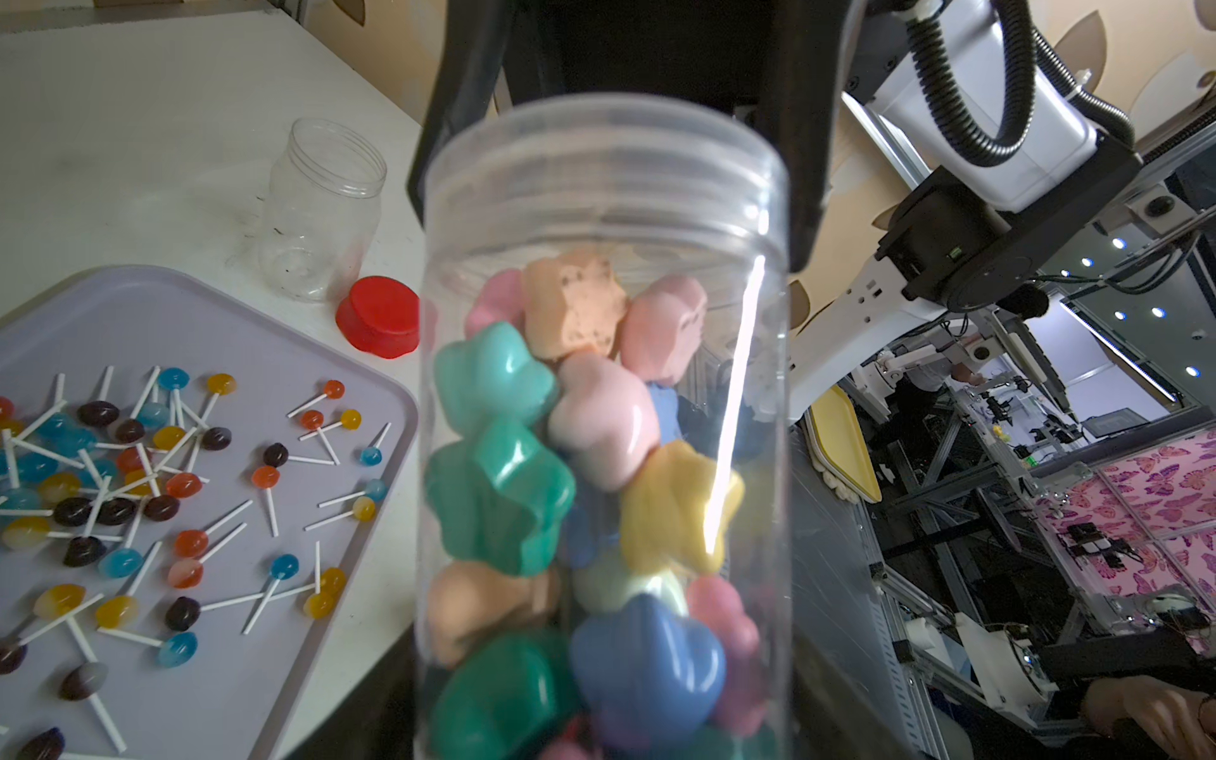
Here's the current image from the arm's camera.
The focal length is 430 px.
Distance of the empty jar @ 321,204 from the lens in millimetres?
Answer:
308 millimeters.
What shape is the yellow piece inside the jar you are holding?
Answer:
A rounded star
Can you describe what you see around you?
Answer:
I'm holding a clear plastic jar filled with glossy, colourful pieces, some of them star-shaped, above a workspace. To the left, a white table has a grey tray of small lollipop-like items, a clear open jar and a red lid. To the right is a white and black robot arm, with a busy room of equipment and pink butterfly-patterned material beyond it.
